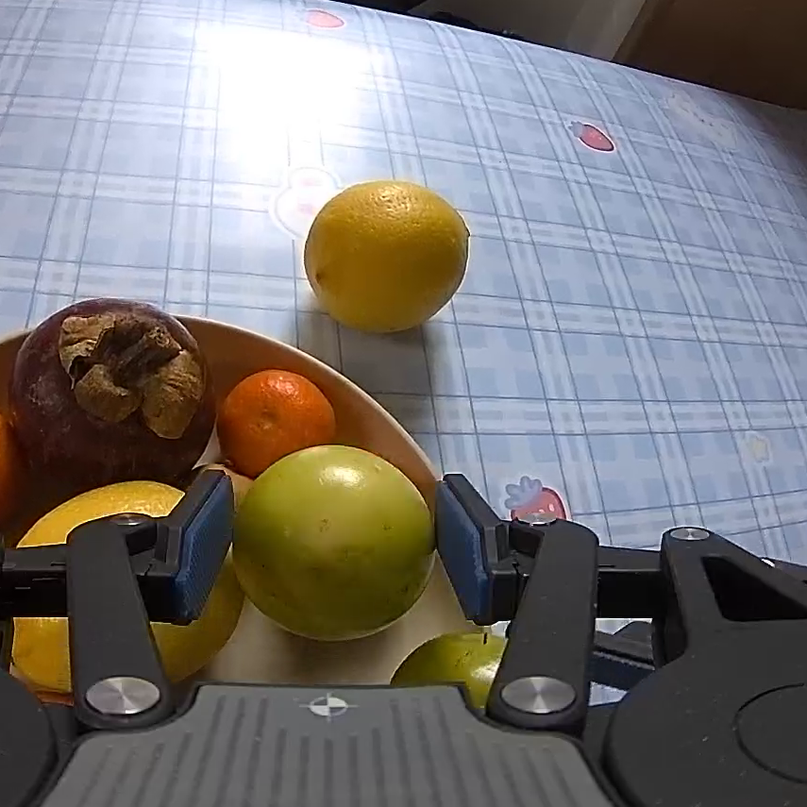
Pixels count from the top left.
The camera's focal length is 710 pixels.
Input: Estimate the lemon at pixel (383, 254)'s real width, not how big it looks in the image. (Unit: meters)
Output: It's about 0.059 meters across.
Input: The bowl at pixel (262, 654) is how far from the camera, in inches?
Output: Roughly 7.6 inches.
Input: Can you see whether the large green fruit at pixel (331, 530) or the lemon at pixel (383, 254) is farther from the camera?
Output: The lemon lies farther out.
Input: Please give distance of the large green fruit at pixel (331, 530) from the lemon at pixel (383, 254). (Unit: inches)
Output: About 4.7 inches apart.
